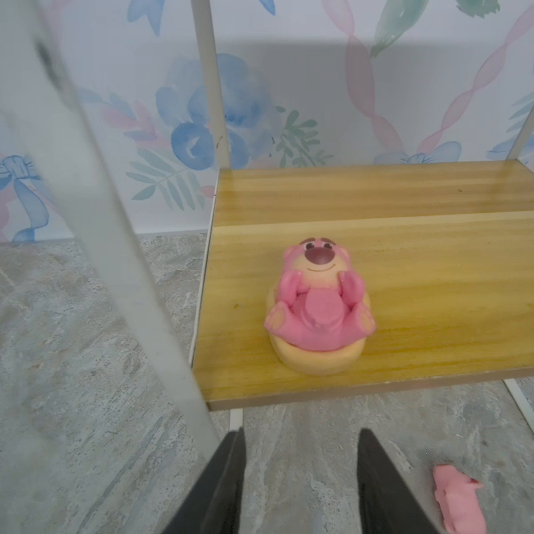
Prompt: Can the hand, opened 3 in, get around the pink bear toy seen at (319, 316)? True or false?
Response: true

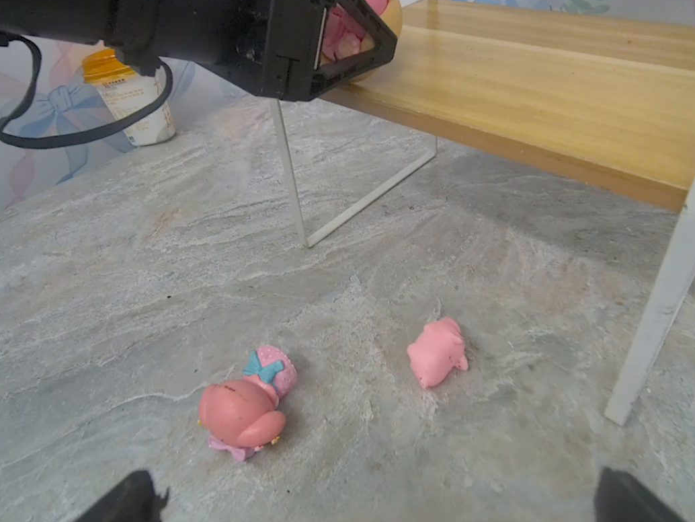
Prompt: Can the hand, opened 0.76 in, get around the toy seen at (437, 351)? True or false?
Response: false

